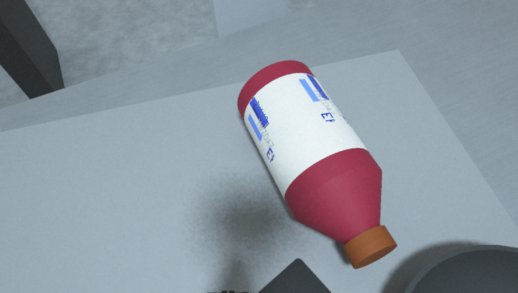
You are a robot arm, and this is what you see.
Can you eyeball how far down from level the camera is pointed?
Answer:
57 deg.
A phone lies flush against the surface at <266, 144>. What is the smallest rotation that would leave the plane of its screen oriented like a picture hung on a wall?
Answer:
23 deg.
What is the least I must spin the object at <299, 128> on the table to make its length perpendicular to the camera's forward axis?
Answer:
67 deg.
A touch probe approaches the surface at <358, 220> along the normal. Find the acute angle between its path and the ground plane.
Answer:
54 deg.
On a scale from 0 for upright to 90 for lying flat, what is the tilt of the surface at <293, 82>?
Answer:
82 deg.
